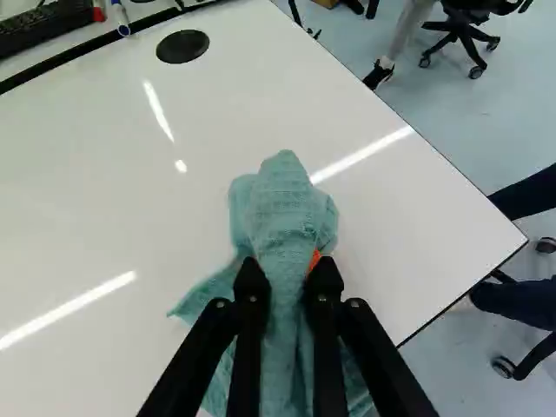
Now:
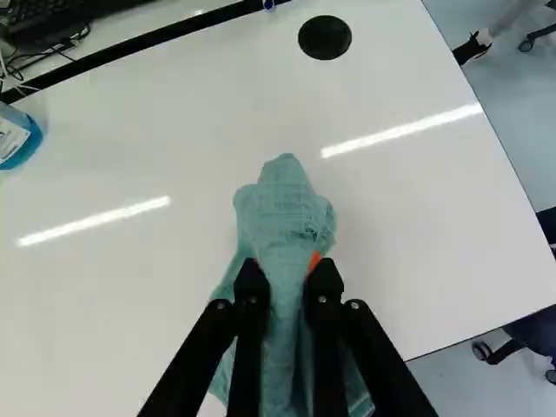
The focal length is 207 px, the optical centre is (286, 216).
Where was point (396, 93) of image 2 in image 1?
[259, 77]
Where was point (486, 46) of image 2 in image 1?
[390, 69]
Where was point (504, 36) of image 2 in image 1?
[402, 58]
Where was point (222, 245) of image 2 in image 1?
[51, 282]
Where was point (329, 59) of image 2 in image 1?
[187, 61]
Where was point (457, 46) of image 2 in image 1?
[366, 75]
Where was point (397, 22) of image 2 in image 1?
[253, 24]
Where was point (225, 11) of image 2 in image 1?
[86, 46]
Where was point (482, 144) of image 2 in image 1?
[358, 102]
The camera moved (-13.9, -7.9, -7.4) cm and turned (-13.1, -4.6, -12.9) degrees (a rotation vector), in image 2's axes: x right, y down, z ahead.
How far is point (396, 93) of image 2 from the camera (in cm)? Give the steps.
Same point in image 1: (259, 77)
Lens distortion: small
Corrected for the turn = (259, 77) rotated by (13.1, 4.6, 12.9) degrees = (316, -7)
Shift in y = -7 − 93 = -100 px
Pixels from centre = -7 − 216 = -223 px
Depth = (focal length × move down − pixels from centre × move ahead) ÷ shift = (207 × (-7.9) − (-223) × (-7.4)) ÷ (-100) = (-1635.3 − 1650.2) ÷ (-100) = -3285.5 ÷ (-100) = 32.9 cm
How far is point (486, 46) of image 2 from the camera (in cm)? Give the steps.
Same point in image 1: (390, 69)
Lens distortion: too large to triangulate
Depth ≈ 111.2 cm
